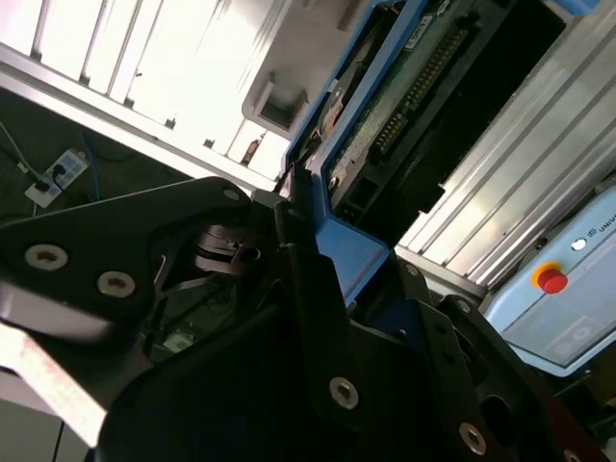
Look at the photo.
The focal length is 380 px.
In this photo, does point x=392, y=262 lie less than 6.9 cm from the point the shot was taken from? Answer yes or no.
No
In this photo, does point x=61, y=321 lie less than 10 cm from the point the shot was taken from? Answer yes or no.
Yes
In this photo, does point x=539, y=215 lie less than 20 cm from the point the shot was taken from? Answer yes or no.
No
In this photo, does point x=193, y=275 lie less than 6 cm from the point the shot was taken from? Answer yes or no.
No
In this photo, does point x=264, y=24 lie less than 60 cm from the point the shot was taken from? Answer yes or no.
Yes
In this photo, does point x=129, y=142 lie less than 60 cm from the point the shot was taken from? Answer yes or no.
Yes
